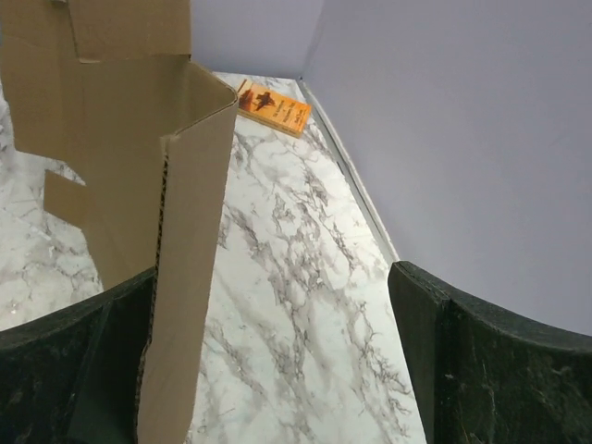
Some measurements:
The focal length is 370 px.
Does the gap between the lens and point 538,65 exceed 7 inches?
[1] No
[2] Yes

2

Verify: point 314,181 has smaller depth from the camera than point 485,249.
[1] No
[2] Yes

1

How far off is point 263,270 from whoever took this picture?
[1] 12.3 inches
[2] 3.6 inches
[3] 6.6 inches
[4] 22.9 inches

4

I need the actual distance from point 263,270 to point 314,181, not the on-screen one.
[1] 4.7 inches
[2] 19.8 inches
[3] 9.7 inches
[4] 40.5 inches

3

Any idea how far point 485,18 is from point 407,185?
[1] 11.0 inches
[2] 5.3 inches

1

